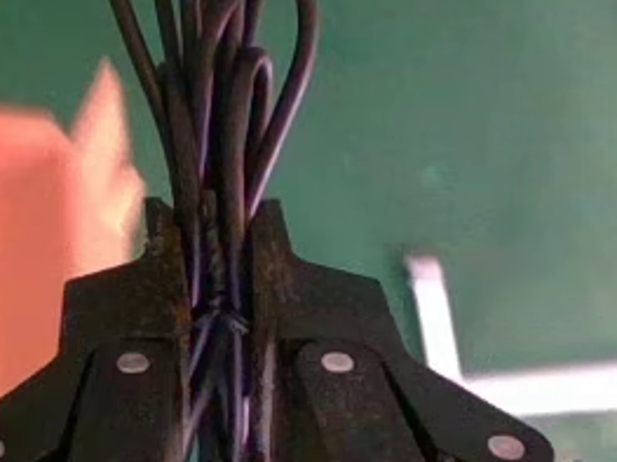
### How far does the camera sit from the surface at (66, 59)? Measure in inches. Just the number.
18.2

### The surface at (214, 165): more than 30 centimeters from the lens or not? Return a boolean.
false

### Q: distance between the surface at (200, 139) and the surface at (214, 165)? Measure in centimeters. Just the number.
0.4

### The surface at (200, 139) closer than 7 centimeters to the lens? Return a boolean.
false

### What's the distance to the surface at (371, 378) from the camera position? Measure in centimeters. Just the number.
11.3

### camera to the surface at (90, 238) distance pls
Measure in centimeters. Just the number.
41.3

